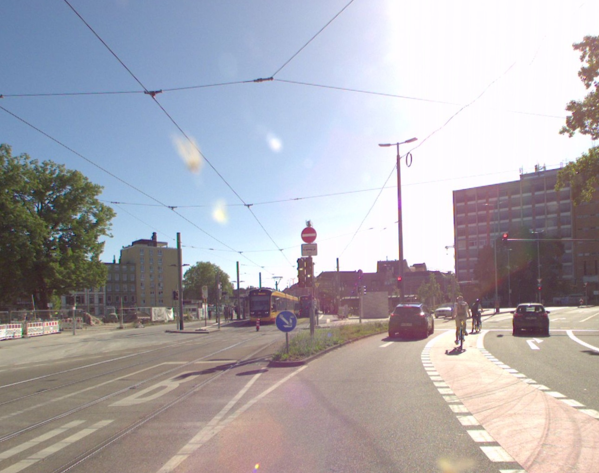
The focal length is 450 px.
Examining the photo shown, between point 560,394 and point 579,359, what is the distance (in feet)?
17.9

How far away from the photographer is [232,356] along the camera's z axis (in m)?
14.3

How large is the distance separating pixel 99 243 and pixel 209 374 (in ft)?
196

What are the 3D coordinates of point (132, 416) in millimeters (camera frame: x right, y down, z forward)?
(-2427, 2617, 6513)

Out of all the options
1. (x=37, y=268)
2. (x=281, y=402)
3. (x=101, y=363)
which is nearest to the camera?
(x=281, y=402)

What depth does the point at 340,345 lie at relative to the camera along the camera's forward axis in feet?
52.8

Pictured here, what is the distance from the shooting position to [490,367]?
33.5 ft

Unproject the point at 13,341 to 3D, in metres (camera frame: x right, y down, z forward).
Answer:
(-19.26, 7.19, 31.82)

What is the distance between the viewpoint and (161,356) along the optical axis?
15298 millimetres

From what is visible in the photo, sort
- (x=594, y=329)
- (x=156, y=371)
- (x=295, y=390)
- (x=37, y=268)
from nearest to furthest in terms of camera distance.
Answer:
(x=295, y=390) < (x=156, y=371) < (x=594, y=329) < (x=37, y=268)

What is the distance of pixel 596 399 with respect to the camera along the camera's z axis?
6486mm

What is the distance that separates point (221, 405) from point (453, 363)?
21.6 feet

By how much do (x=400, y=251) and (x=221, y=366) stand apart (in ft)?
64.5

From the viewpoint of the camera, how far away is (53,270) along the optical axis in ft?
179

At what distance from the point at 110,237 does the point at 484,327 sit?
5546 cm

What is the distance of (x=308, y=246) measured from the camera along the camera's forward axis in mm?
16765

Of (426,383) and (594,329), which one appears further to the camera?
(594,329)

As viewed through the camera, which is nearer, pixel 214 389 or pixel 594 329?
pixel 214 389

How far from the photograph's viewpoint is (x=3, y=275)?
52.4 m

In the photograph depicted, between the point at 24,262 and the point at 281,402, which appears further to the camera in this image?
the point at 24,262

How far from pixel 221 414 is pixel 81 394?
356 centimetres

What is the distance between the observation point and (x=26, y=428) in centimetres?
610

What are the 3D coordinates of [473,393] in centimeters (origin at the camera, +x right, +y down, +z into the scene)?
(304, 270, 727)
